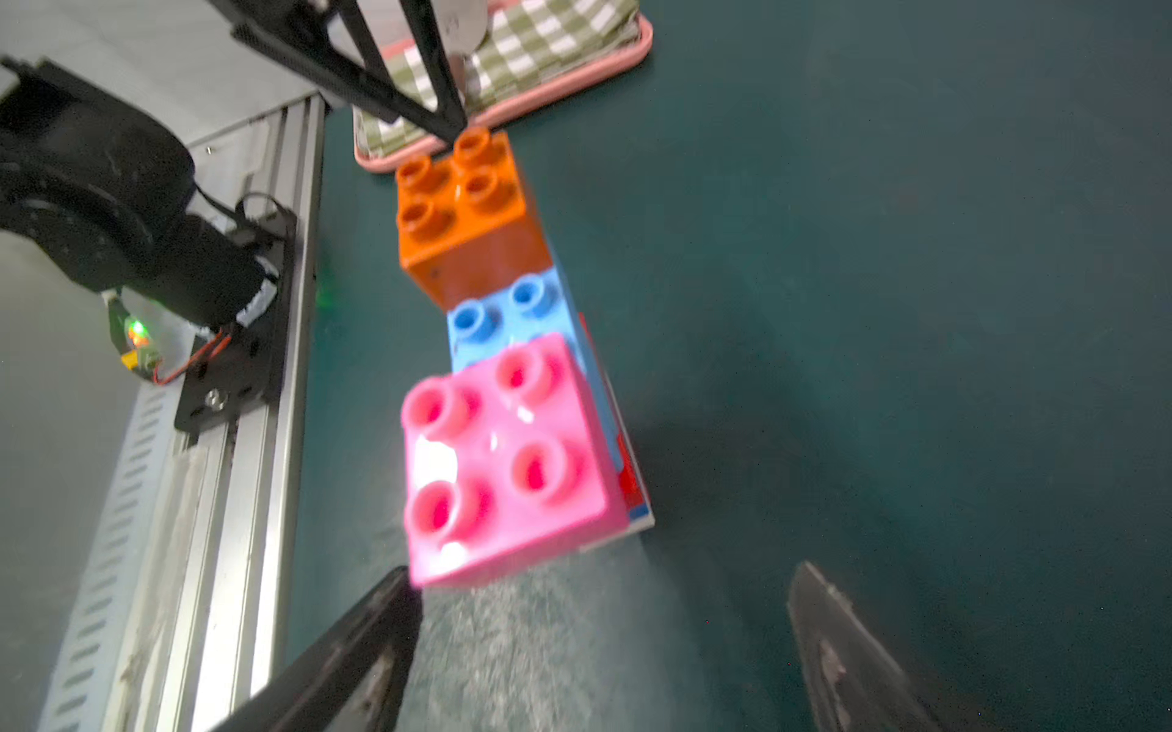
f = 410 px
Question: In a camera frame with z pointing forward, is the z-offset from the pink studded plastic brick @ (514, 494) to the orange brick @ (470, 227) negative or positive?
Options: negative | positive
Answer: positive

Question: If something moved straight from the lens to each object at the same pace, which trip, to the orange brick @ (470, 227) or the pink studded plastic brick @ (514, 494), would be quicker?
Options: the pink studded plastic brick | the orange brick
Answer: the pink studded plastic brick

